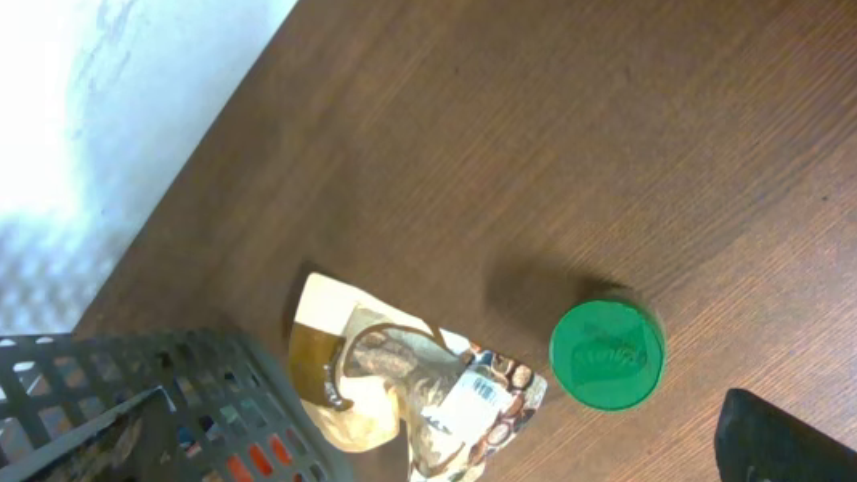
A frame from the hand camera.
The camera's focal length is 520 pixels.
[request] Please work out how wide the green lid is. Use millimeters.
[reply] 65 millimeters
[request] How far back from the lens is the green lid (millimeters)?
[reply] 305 millimeters
